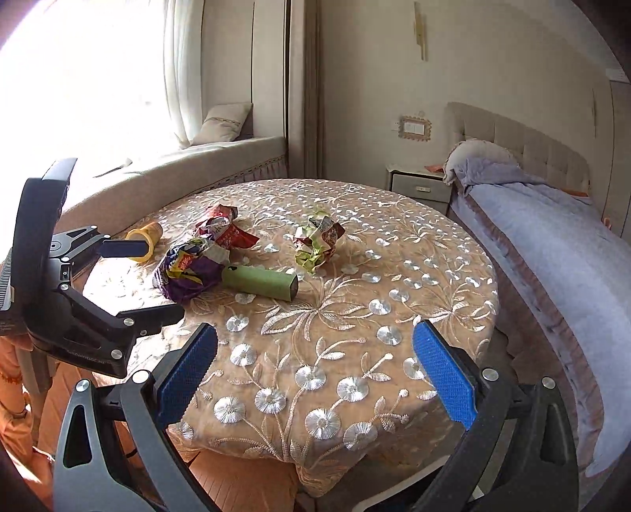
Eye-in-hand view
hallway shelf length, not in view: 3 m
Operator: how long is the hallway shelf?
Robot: 3 m
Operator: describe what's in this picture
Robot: A bedroom with a bed and a window seat, seen past black gripper jaws, with crumpled wrappers and a green cylinder on a cloth-covered round table.
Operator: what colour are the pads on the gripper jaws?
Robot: The pads on the gripper jaws are blue.
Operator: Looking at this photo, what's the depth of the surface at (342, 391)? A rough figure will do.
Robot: 16cm.
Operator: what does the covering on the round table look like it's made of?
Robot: embroidered fabric
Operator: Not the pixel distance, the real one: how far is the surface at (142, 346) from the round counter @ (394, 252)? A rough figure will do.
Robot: 35cm.
